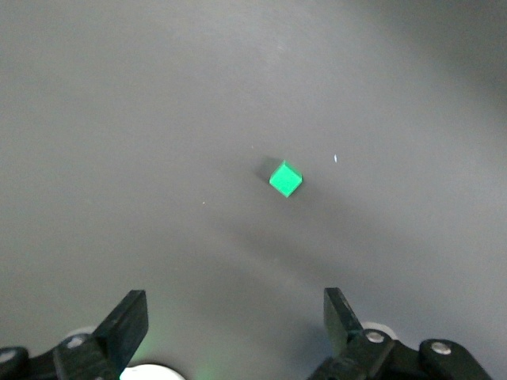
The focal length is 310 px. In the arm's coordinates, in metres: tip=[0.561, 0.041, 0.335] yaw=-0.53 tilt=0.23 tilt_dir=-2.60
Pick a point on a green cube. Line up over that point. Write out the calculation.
Green cube: pixel (286, 180)
Spot straight below the gripper: (272, 172)
Gap right in the image ≈ 0.022 m
Gap up in the image ≈ -0.009 m
Image right, in the arm's axes = (cos(yaw), sin(yaw)) = (cos(-0.53), sin(-0.53)) = (0.863, -0.506)
Image up, in the arm's axes = (-sin(yaw), cos(yaw)) = (0.506, 0.863)
Move = gap right * image right + gap up * image up = 0.022 * (0.863, -0.506) + (-0.009) * (0.506, 0.863) = (0.014, -0.019) m
Goal = tip + move = (0.561, 0.041) + (0.014, -0.019) = (0.575, 0.022) m
Distance to move = sqrt(0.014^2 + (-0.019)^2) = 0.024 m
Lined up before moving (within 0.02 m)? 0.024 >= 0.02, so no
